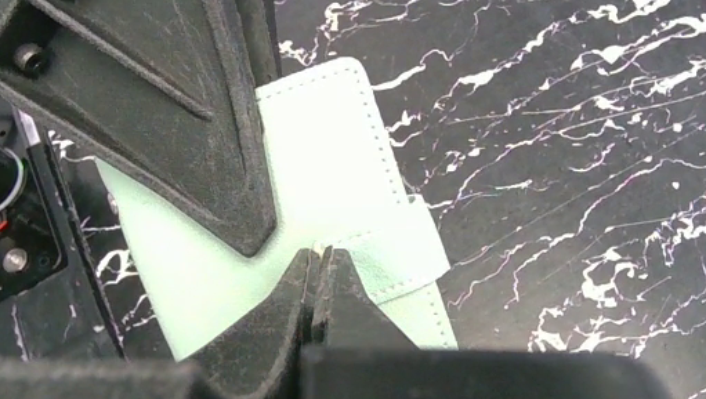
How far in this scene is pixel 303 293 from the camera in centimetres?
10.9

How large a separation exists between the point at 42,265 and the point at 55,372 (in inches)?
19.71

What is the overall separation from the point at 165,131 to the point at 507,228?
1.101 ft

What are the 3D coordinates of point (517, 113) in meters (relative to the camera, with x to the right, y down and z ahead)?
(0.131, -0.068, 0.476)

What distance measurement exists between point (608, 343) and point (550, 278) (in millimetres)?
56

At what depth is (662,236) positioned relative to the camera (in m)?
0.42

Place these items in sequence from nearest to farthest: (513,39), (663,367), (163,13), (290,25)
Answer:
(163,13)
(663,367)
(513,39)
(290,25)

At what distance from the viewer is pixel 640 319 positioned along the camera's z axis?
0.40 metres

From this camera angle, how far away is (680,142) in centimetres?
44.8

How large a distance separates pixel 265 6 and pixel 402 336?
11.1 cm

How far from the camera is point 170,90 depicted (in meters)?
0.14

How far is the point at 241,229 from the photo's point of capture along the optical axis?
0.15m

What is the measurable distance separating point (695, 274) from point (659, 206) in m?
0.05

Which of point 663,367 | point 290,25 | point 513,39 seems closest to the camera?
point 663,367

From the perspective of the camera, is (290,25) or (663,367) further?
(290,25)

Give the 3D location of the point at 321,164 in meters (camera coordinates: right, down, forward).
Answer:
(-0.008, -0.009, 0.152)

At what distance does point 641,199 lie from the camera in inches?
17.15

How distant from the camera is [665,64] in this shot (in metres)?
0.48

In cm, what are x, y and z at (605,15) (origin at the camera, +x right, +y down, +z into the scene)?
(21.3, -15.5, 50.1)

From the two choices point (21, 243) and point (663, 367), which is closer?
point (663, 367)

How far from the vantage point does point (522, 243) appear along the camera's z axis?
1.426ft

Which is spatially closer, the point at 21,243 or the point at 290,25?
the point at 21,243

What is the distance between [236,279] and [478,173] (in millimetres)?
331
